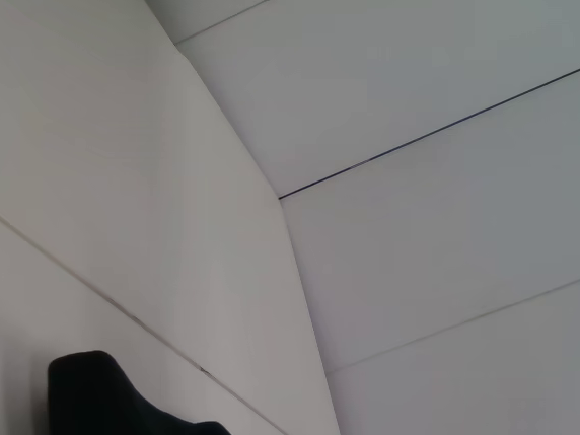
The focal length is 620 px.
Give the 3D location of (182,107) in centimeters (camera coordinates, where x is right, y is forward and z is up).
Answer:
(-14.5, 83.6, 14.7)

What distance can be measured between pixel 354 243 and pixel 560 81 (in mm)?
488

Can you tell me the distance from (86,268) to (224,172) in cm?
49.7

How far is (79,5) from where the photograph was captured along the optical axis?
24.75 inches

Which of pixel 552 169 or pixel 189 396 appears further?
pixel 552 169

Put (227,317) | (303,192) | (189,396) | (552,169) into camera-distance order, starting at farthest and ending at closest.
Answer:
(303,192) → (552,169) → (227,317) → (189,396)

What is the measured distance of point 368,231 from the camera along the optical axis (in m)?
1.145

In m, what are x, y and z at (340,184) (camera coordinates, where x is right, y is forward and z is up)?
(0.100, 1.229, 0.067)

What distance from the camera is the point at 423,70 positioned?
1.106 m

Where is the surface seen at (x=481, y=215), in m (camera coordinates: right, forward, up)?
(0.331, 1.074, 0.003)

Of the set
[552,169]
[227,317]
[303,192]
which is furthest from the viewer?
[303,192]

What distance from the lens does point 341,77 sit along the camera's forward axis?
1.084 meters

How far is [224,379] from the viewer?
23.25 inches

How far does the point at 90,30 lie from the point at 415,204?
68.6 cm

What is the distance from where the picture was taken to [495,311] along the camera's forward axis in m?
0.973

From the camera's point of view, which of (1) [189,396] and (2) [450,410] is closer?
(1) [189,396]

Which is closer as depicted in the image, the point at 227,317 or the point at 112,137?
the point at 112,137

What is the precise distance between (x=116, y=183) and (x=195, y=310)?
0.143 meters

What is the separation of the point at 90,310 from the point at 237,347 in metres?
0.273

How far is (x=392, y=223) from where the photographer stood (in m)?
1.134

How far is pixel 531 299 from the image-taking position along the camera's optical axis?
96.2cm

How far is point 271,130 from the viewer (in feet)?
3.723

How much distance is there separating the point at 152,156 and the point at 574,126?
0.793 metres
